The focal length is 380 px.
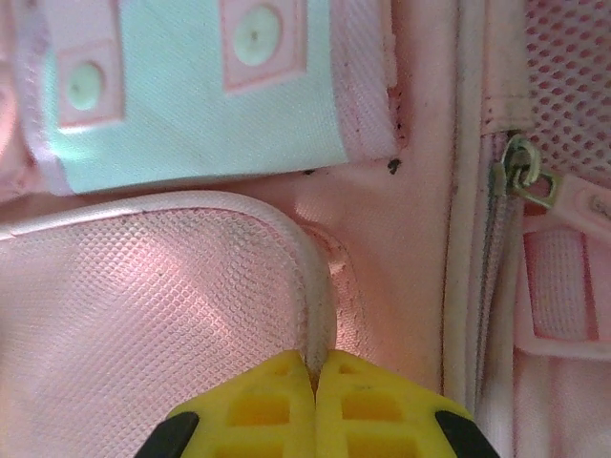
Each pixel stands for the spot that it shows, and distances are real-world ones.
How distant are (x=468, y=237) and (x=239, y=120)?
6.5cm

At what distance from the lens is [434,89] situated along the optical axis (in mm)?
88

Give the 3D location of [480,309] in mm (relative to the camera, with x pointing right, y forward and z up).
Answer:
(44, 94, -19)

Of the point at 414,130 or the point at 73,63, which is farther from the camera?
the point at 73,63

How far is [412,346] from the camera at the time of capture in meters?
0.098

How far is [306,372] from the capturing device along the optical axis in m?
0.078

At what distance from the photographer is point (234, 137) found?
0.327 feet

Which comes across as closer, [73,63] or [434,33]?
[434,33]

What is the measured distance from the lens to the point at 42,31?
11.7cm

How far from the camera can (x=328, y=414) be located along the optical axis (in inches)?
2.45

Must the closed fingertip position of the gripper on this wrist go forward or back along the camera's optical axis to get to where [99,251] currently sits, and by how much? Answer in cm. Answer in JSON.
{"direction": "forward", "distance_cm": 2.3}

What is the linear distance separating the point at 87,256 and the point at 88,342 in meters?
0.028

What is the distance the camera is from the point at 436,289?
0.310 ft

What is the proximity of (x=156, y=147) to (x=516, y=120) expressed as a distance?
0.095m

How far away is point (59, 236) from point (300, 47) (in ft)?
0.320

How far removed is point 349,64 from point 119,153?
73 mm

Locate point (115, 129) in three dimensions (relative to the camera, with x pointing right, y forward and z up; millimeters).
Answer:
(-56, 111, 31)

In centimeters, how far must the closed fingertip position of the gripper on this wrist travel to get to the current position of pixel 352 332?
1.7

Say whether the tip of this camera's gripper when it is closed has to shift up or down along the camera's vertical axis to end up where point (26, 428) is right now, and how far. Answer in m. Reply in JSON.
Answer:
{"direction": "down", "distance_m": 0.036}

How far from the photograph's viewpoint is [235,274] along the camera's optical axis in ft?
0.333

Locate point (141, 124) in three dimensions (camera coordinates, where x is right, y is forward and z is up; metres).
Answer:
(-0.047, 0.108, 0.031)

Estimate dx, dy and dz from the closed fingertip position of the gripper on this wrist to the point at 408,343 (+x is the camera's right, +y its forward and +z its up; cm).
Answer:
(2.5, 0.5, 0.5)

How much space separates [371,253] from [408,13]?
0.058m

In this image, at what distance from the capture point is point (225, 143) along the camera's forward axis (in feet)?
0.331

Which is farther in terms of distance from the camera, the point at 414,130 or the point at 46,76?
the point at 46,76
